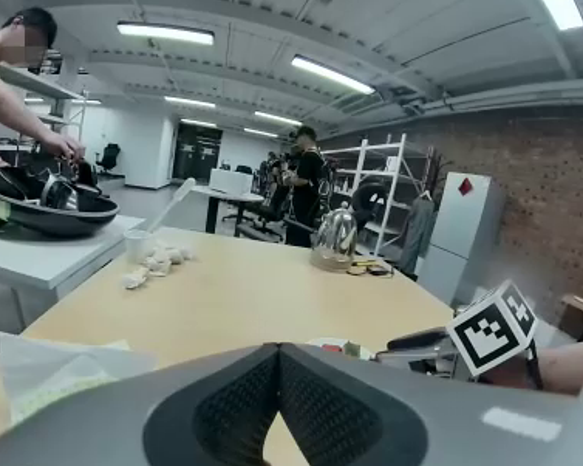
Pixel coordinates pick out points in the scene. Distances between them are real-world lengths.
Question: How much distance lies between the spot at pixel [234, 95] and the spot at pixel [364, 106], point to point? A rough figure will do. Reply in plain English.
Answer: The estimated distance from the spot at pixel [364, 106] to the spot at pixel [234, 95] is 107 inches.

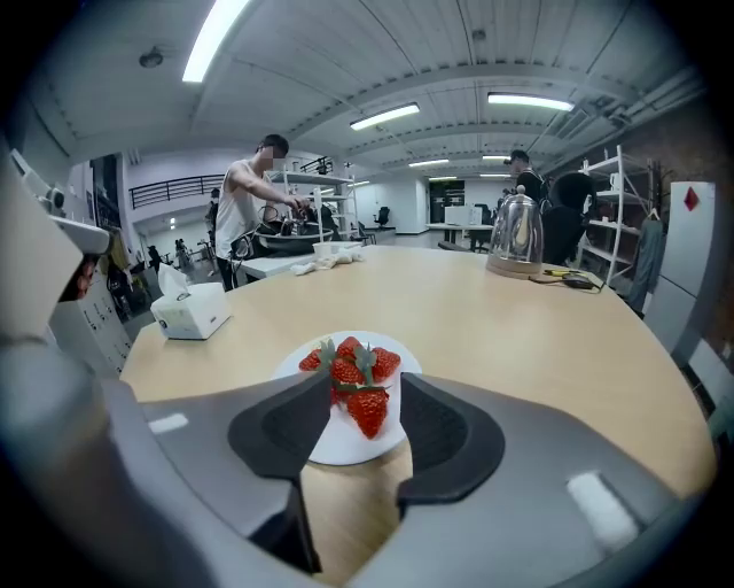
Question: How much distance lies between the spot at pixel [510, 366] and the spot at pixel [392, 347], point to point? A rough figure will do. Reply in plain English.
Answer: The estimated distance from the spot at pixel [392, 347] to the spot at pixel [510, 366] is 5 inches.

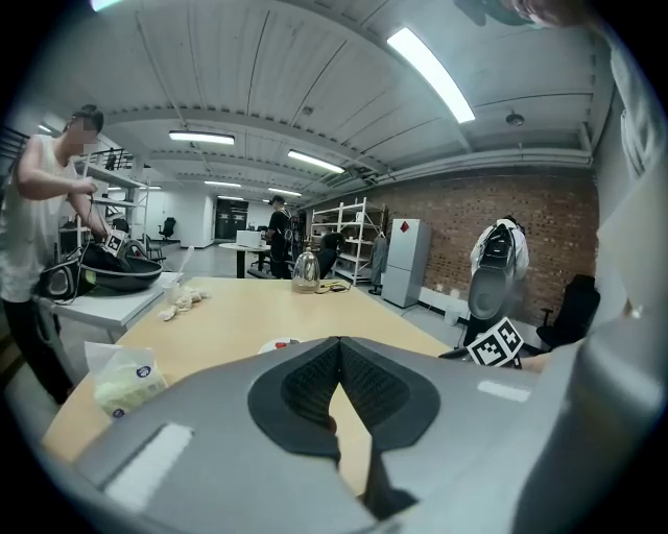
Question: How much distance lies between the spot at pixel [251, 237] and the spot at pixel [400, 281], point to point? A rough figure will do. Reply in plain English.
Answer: The estimated distance from the spot at pixel [400, 281] to the spot at pixel [251, 237] is 102 inches.

